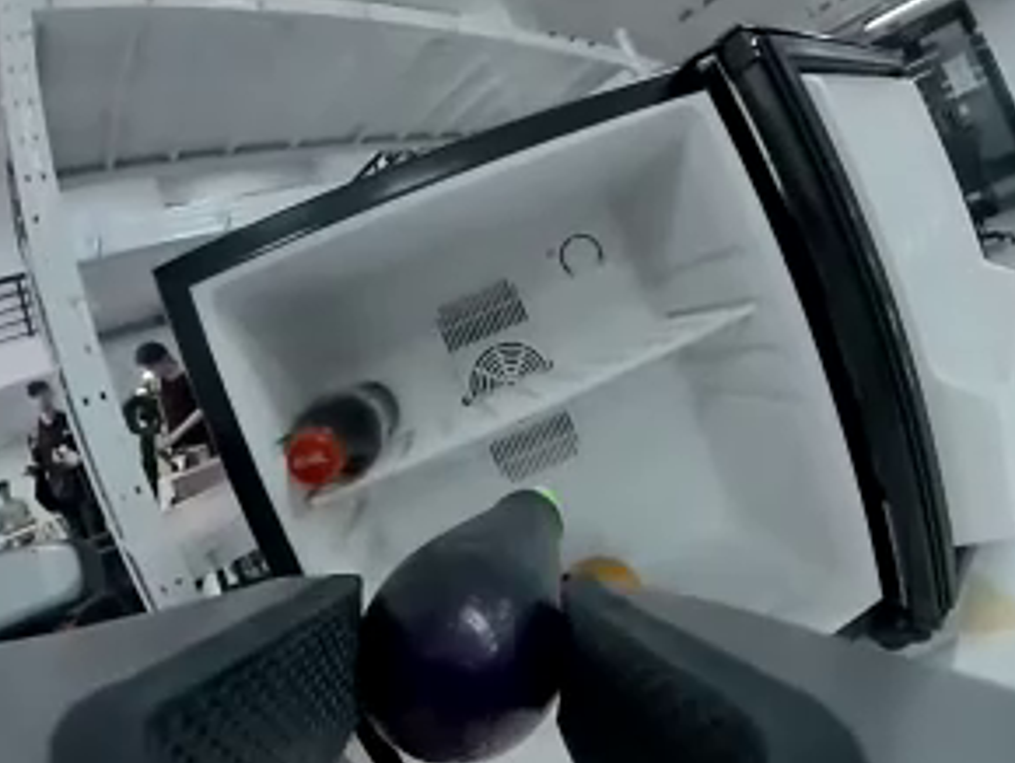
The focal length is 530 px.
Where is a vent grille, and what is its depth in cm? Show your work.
Position in the image: (547, 442)
Endpoints: (497, 467), (575, 428)
Span in the image = √((575 − 497)² + (467 − 428)²) = 87 px
Real span ≈ 9.0 cm
Depth = focal length × real span / span in the image = 530 × 9.0 / 87 = 54.8 cm
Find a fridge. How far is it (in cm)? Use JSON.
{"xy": [705, 299], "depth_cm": 43.6}
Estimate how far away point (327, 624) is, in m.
0.093
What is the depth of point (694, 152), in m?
0.369
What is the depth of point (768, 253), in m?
0.340
